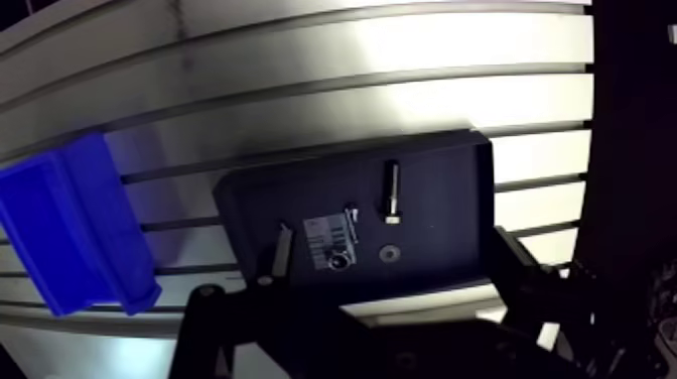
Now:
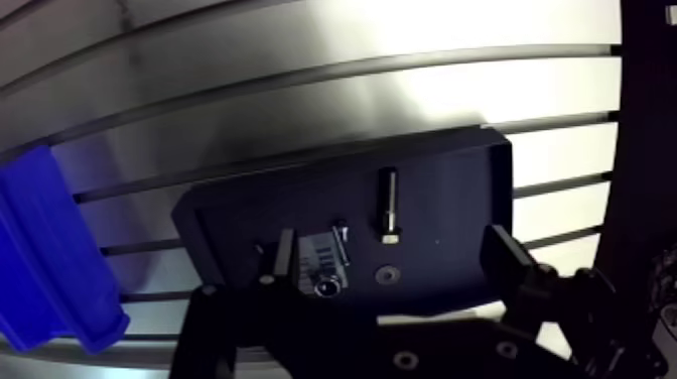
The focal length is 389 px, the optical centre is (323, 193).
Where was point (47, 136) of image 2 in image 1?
[101, 124]
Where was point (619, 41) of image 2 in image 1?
[591, 60]
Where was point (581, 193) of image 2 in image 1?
[559, 190]
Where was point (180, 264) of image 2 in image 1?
[214, 240]
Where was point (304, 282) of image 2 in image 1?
[319, 258]
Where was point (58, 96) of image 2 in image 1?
[115, 90]
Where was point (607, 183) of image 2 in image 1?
[583, 183]
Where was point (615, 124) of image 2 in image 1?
[589, 131]
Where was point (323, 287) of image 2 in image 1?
[336, 262]
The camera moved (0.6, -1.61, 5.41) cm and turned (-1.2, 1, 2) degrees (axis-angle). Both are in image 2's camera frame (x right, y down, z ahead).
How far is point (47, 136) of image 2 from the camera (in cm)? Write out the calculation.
Same point in image 1: (101, 124)
Lens distortion: too large to triangulate
Estimated depth ≈ 23.5 cm
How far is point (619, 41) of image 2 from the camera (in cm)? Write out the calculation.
Same point in image 1: (591, 60)
Lens distortion: too large to triangulate
Estimated depth ≈ 20.0 cm
